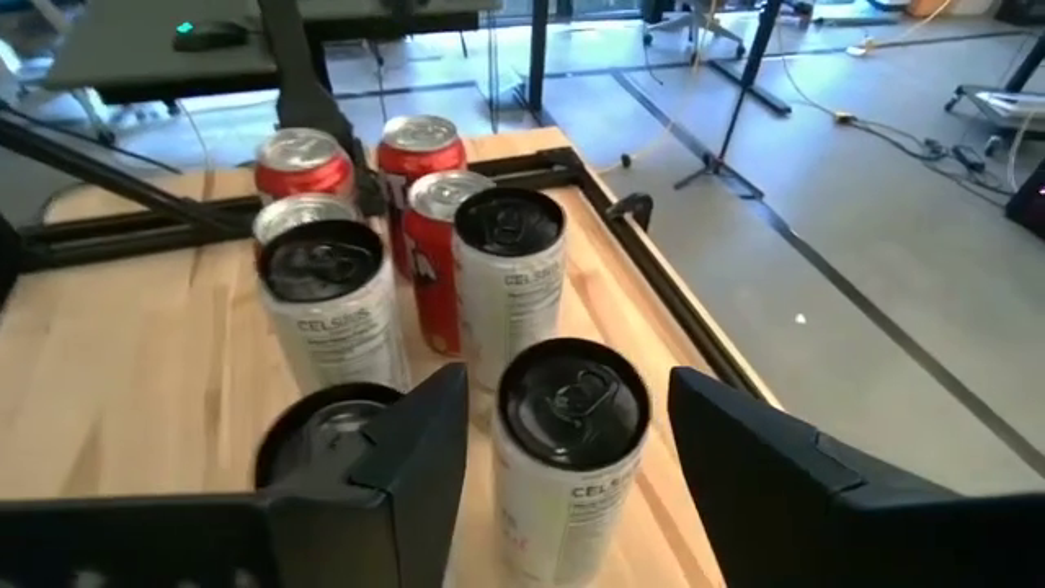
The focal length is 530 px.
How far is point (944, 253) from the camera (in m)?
2.15
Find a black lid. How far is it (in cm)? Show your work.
Pixel: (572, 392)
Edge pixels: (498, 404), (649, 404)
Size in the image = 649 - 498 = 151 px
Real size ≈ 5.2 cm
Distance from the camera = focal length · real size / size in the image = 530 · 5.2 / 151 = 18.3 cm
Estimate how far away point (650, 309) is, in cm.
64.1
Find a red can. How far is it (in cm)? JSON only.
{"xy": [444, 188], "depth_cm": 32.9}
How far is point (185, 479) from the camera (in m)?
0.46
